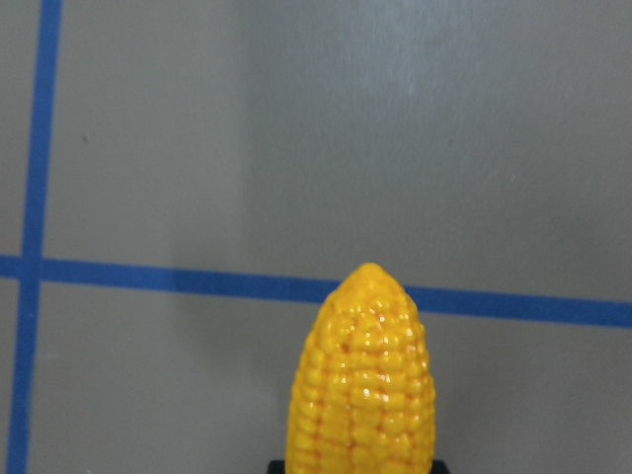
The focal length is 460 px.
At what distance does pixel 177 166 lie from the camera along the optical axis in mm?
201

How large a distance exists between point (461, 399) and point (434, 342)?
0.085ft

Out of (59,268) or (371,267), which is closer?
(371,267)

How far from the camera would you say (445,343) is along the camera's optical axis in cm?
19.0

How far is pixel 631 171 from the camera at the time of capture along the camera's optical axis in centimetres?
18.5

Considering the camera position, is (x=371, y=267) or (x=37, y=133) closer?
(x=371, y=267)

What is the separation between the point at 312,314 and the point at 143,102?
0.394 feet

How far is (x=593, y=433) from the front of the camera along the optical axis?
185mm

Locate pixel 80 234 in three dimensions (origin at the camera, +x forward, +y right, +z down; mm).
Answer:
(205, -106, 0)

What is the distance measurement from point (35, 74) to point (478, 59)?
197mm

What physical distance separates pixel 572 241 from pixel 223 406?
162 millimetres

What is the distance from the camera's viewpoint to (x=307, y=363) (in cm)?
13.3

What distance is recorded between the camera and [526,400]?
7.36 inches

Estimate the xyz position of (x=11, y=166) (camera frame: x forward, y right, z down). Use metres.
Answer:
(0.208, -0.140, -0.032)

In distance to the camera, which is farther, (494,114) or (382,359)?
(494,114)

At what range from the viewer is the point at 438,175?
7.54 inches

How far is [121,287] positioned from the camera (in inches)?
7.98

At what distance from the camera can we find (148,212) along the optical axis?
0.202 m

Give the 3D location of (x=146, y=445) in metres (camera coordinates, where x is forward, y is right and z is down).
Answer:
(0.201, -0.075, 0.093)

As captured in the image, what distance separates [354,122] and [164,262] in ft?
0.337

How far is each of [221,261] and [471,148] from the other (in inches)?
4.59
